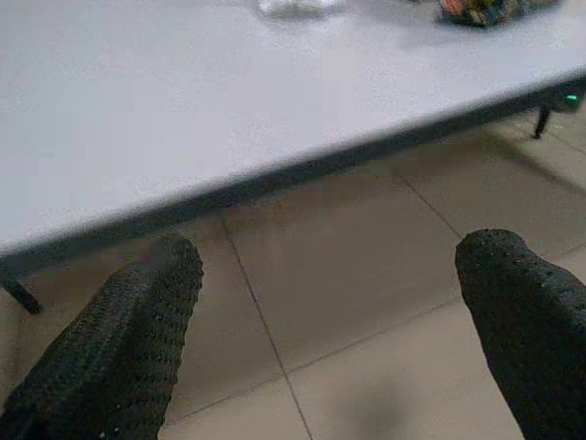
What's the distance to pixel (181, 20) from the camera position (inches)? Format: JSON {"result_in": 10.9}
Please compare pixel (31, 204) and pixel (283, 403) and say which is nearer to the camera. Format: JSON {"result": "pixel (31, 204)"}
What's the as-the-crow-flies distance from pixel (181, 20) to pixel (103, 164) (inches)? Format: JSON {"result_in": 6.2}
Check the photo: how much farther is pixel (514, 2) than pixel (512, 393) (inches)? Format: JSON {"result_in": 5.7}
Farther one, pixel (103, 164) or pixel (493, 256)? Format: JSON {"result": "pixel (103, 164)"}
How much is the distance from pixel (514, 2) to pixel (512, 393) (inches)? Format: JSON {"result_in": 8.8}
